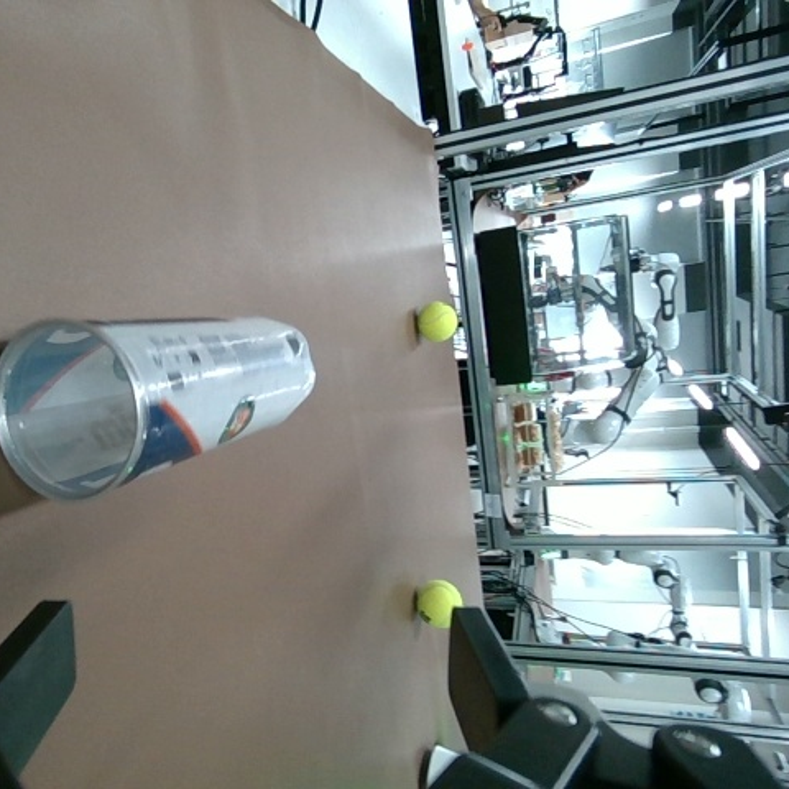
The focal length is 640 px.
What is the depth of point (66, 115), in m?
0.327
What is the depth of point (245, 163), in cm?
51.9
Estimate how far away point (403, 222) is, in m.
1.036
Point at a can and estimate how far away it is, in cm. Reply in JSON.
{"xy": [58, 403], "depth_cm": 29.5}
